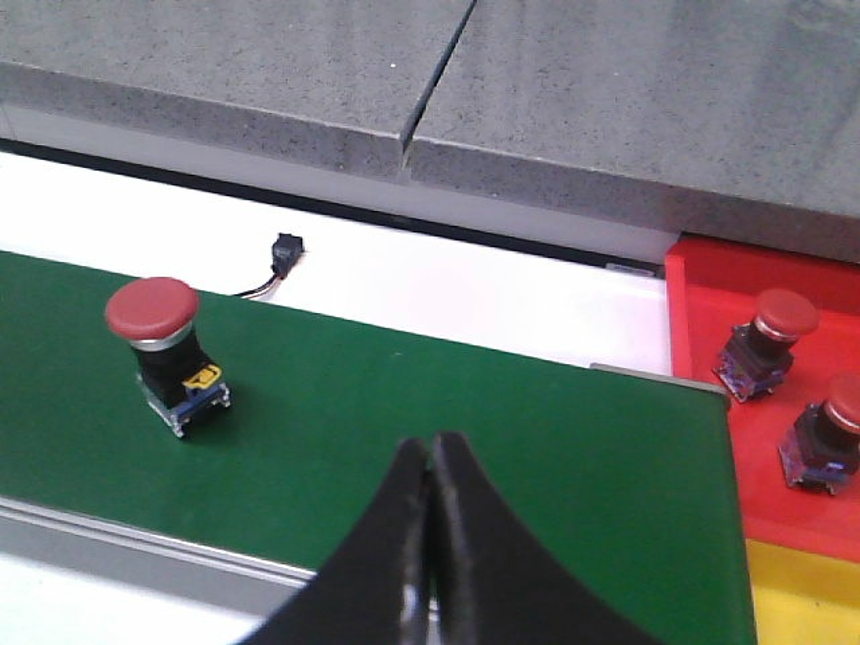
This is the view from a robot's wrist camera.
The distance from the fingertips to the small black connector @ x=288, y=249 is 0.423 m.
